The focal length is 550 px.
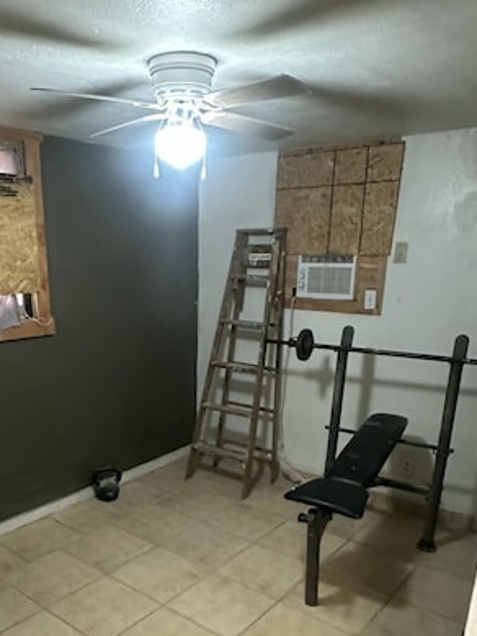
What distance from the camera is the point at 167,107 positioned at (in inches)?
88.1

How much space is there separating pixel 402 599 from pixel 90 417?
2.20 m

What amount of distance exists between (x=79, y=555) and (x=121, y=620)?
2.20 ft

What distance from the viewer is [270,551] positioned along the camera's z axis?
304 cm

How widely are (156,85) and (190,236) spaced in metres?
2.25

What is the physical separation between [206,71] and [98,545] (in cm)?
242

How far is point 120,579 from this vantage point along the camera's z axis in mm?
2651

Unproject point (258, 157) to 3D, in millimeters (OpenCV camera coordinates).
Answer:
(101, -1030, 4204)

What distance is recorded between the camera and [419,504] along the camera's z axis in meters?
3.68

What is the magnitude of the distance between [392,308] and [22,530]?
8.99ft

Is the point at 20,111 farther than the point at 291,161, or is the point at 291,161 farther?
the point at 291,161

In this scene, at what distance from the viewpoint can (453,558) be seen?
3.09 meters

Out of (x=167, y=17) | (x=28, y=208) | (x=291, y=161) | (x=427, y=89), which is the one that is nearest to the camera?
(x=167, y=17)

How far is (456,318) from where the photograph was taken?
3583 millimetres

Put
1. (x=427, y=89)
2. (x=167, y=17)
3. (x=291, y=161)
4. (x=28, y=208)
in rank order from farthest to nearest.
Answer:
(x=291, y=161), (x=28, y=208), (x=427, y=89), (x=167, y=17)

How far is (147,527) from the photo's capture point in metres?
3.25

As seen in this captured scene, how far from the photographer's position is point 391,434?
126 inches

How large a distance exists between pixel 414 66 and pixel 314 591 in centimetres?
219

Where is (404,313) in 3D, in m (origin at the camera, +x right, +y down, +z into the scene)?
(1.02, 0.03, 3.74)

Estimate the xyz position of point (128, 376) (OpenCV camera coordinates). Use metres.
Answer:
(-0.80, 0.45, 3.90)

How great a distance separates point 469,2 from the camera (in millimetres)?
1795

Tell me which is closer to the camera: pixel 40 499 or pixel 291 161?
pixel 40 499

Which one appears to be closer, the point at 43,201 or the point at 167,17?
the point at 167,17
